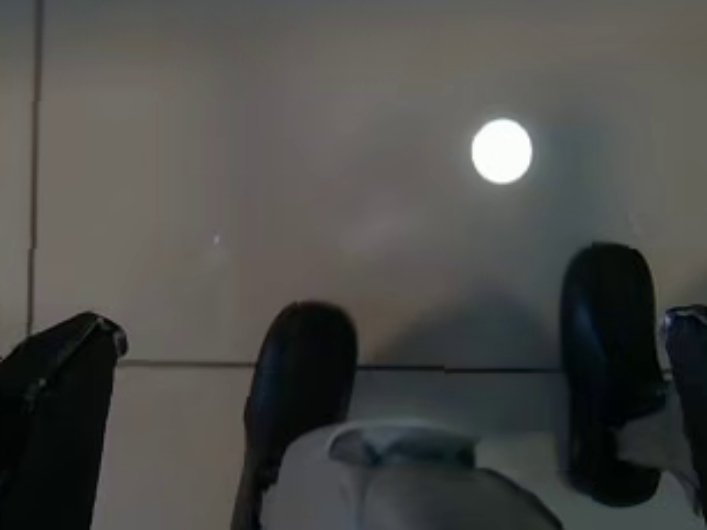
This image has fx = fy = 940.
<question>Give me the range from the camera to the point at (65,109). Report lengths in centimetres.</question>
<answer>63.4 centimetres.</answer>
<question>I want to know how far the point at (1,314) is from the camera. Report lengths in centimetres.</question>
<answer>63.7 centimetres.</answer>
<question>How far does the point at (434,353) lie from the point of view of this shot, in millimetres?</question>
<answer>691 millimetres.</answer>
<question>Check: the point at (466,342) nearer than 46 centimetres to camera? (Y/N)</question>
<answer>N.</answer>
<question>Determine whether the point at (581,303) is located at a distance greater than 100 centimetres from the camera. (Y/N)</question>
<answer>N.</answer>
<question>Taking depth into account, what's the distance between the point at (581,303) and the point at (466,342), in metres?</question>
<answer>0.086 metres.</answer>
